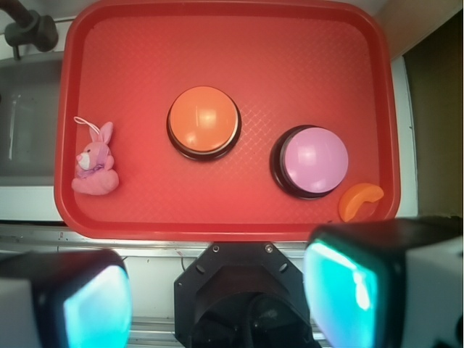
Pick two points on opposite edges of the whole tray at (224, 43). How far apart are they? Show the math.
Actual size ≈ 40.3 cm
Opposite edges: (59, 121), (396, 121)
Size in pixels = 396 − 59 = 337 px
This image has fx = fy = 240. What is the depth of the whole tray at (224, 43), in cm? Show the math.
Depth = focal length × actual size / size in pixels = 240 × 40.3 / 337 = 28.7 cm
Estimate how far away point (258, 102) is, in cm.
29.0
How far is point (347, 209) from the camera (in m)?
0.277
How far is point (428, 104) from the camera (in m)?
0.278
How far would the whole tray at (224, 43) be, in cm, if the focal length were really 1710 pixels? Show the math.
Depth = focal length × actual size / size in pixels = 1710 × 40.3 / 337 = 204.5 cm
